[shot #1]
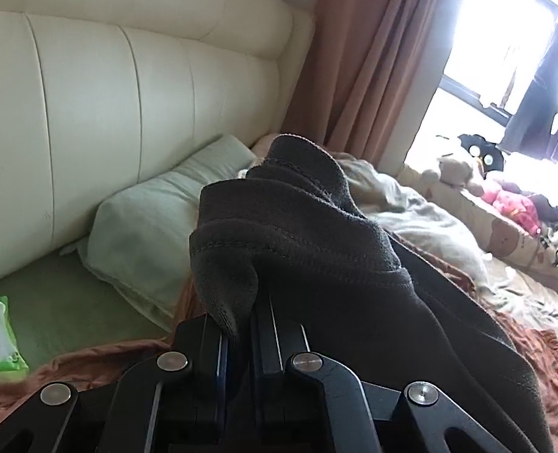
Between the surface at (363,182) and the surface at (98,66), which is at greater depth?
The surface at (363,182).
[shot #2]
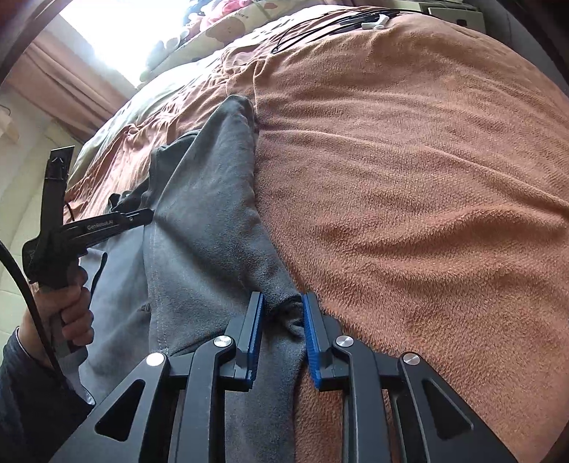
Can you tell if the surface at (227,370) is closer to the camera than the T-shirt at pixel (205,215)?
Yes.
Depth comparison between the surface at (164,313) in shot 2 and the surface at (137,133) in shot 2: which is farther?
The surface at (137,133) in shot 2.
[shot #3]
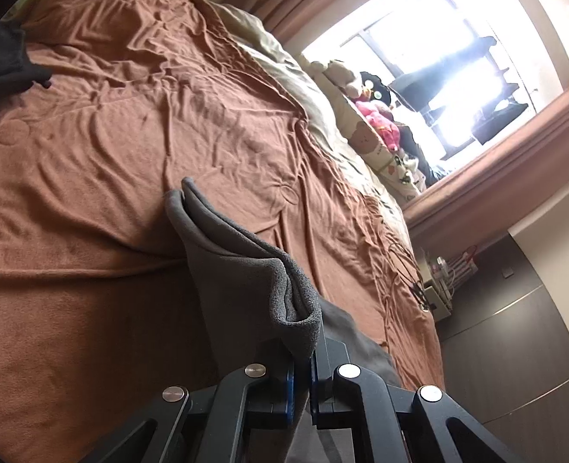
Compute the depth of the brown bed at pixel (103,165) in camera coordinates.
Around 30.9 cm.
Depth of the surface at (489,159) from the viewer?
Around 143.0 cm.
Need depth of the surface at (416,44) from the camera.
Around 168.5 cm.
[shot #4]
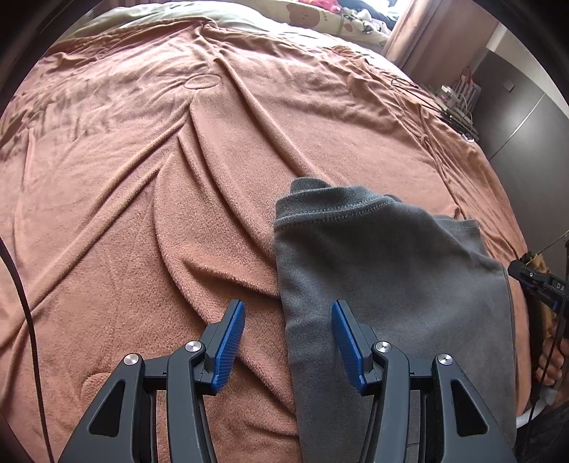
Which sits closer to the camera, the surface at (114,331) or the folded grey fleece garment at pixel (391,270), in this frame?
The surface at (114,331).
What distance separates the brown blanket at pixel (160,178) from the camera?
Around 16.9 cm.
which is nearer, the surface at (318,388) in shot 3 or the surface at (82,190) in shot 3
The surface at (318,388) in shot 3.
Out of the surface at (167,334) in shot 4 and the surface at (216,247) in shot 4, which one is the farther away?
The surface at (216,247) in shot 4.
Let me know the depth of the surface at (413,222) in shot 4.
Around 15.7 cm.
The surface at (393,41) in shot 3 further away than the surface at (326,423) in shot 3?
Yes.
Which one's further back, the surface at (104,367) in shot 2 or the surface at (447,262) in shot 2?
The surface at (104,367) in shot 2.
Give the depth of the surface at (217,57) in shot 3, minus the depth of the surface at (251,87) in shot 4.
51.2 cm.
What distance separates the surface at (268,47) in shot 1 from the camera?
Around 137.0 cm.
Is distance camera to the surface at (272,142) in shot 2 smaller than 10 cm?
No.
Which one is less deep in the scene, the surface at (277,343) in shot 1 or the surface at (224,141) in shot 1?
The surface at (277,343) in shot 1.
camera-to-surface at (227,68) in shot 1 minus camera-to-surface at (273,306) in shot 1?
Around 92.2 cm.
